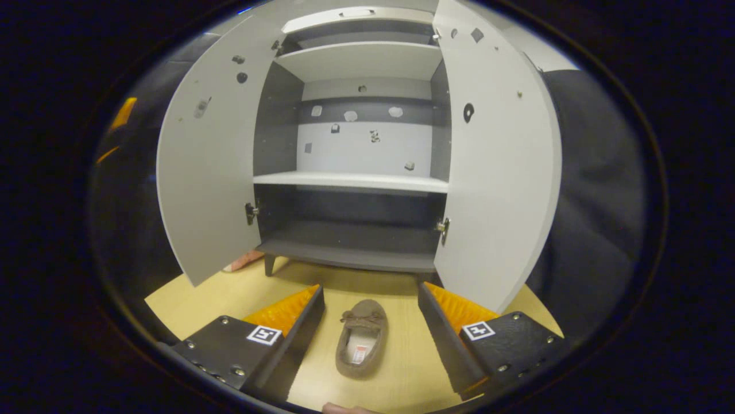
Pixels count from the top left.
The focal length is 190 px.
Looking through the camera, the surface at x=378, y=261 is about 0.41m away.
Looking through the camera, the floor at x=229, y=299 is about 0.34m away.
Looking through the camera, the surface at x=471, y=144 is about 0.24m away.
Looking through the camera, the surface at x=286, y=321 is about 0.08m away.
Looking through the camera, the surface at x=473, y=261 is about 0.22m away.
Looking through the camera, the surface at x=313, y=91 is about 0.54m away.
